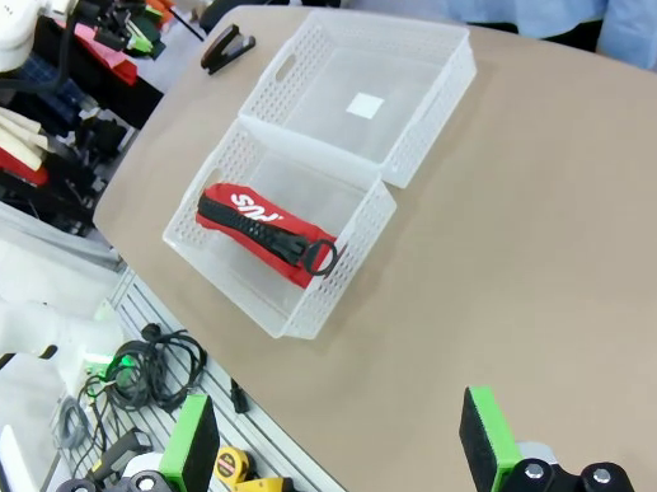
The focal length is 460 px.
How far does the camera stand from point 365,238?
0.52m

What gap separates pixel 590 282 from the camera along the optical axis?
1.317ft

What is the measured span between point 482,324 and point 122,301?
86.1 centimetres

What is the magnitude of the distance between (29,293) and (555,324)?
2092mm

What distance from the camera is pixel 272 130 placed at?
616 millimetres

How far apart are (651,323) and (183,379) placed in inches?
30.09

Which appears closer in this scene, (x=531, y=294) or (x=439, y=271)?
(x=531, y=294)

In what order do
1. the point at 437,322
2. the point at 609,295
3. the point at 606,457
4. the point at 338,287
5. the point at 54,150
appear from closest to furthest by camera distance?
the point at 606,457
the point at 609,295
the point at 437,322
the point at 338,287
the point at 54,150

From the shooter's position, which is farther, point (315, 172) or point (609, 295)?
point (315, 172)

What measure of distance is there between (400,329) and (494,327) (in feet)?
0.34

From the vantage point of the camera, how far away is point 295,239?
501 mm

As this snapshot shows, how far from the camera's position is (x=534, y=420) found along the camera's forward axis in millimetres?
383

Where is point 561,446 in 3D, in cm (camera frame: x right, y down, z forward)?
(21.5, 18.3, 36.0)

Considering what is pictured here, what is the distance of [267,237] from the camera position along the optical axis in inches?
20.14

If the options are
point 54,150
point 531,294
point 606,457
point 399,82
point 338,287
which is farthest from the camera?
point 54,150

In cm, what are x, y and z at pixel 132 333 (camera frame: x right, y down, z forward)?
(-43.2, 18.9, 94.6)

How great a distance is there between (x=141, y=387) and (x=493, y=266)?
71.8 cm

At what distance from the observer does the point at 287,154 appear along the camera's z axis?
0.67m

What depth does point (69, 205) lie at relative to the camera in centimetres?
204.3

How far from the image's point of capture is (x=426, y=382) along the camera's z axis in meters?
0.46

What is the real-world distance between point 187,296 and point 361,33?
480 mm

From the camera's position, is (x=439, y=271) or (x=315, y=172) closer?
(x=439, y=271)

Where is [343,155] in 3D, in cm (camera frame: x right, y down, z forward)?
(1.7, -10.4, 52.7)
